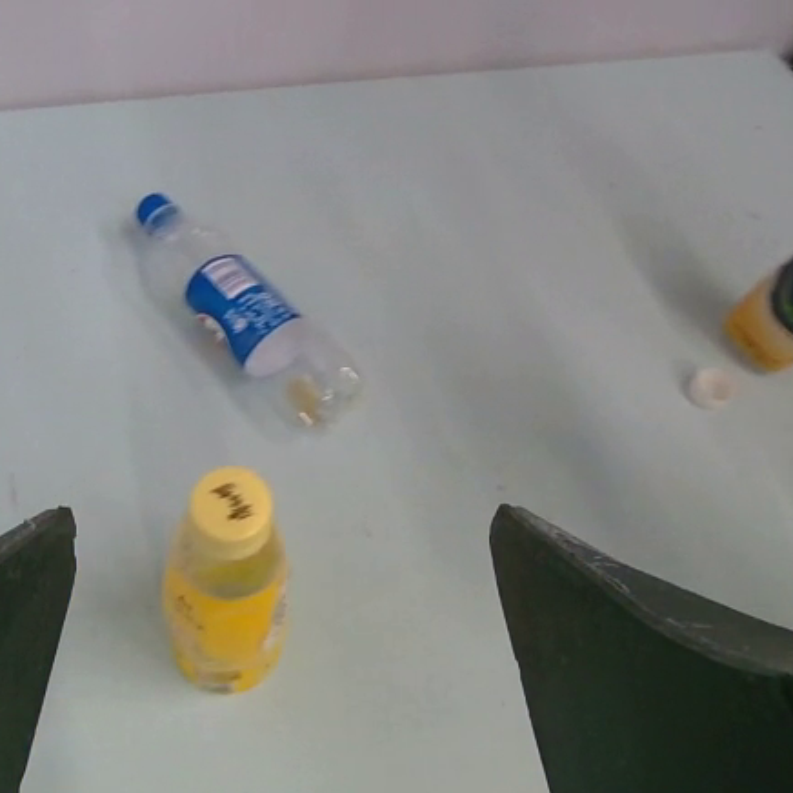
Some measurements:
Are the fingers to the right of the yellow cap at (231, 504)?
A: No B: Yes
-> B
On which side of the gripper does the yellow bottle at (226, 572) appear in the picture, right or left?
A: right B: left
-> B
